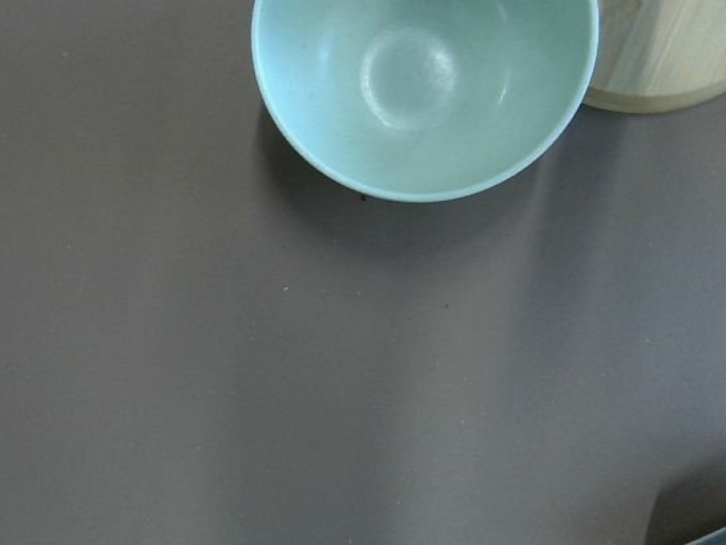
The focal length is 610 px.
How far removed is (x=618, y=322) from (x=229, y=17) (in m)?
0.238

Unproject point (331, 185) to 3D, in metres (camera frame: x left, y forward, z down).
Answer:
(0.015, 0.299, -0.043)

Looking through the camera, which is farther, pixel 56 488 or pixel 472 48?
pixel 56 488

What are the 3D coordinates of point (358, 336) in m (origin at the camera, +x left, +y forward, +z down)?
(0.002, 0.298, 0.031)

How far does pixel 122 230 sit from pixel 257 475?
0.139m

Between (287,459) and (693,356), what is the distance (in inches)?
7.72

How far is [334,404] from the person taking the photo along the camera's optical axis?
0.299 metres

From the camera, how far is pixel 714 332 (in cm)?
28.7

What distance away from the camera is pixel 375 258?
297 mm

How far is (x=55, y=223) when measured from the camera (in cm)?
30.7

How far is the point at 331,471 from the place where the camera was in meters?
0.300

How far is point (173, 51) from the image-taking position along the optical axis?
0.992 feet

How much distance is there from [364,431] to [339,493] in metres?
0.033

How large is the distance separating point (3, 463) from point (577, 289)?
299mm

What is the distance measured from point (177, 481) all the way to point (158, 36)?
22.3 cm

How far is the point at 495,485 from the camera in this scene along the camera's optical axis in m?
0.295

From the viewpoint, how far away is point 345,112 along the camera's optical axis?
11.12 inches

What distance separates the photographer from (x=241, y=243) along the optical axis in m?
0.301

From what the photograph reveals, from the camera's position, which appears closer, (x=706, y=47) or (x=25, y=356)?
(x=706, y=47)

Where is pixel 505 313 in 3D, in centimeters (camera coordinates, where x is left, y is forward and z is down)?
(-6.7, 29.3, 1.9)
